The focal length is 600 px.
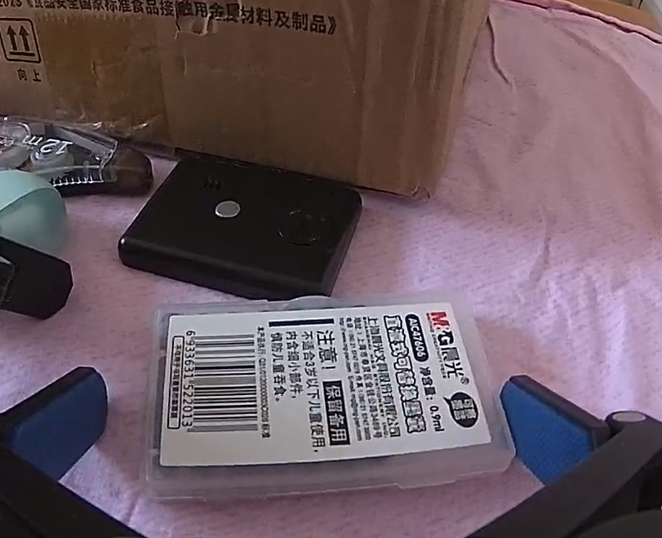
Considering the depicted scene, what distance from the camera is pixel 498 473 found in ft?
0.464

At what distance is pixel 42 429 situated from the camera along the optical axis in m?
0.102

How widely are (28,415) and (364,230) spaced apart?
128 millimetres

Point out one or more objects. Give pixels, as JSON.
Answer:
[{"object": "clear plastic case", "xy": [322, 392]}]

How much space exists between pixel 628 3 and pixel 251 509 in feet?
4.471

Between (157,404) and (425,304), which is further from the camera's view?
(425,304)

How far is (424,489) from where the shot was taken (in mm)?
139

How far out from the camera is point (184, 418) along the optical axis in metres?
0.139

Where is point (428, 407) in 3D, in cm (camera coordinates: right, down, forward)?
(2.4, 3.4, 14.4)

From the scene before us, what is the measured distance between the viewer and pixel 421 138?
0.186 meters

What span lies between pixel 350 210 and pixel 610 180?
0.113 m

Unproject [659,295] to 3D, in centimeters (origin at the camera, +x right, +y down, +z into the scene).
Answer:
(11.1, 1.0, 18.4)

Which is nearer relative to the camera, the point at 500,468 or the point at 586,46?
the point at 500,468

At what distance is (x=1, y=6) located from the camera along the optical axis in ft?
0.631

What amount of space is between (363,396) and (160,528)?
0.058 metres

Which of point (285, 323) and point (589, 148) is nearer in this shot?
point (285, 323)

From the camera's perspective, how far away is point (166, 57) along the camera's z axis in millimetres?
191

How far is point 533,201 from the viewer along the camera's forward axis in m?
0.215
